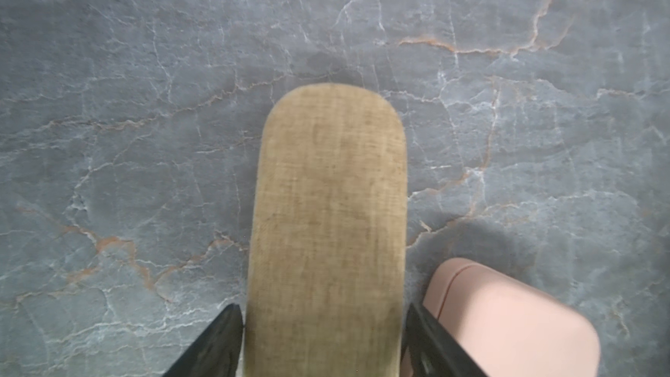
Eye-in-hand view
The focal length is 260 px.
### Is the pink case near (528, 339) less than 5 centimetres away from the gripper tips or not? Answer in JSON.
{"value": false}

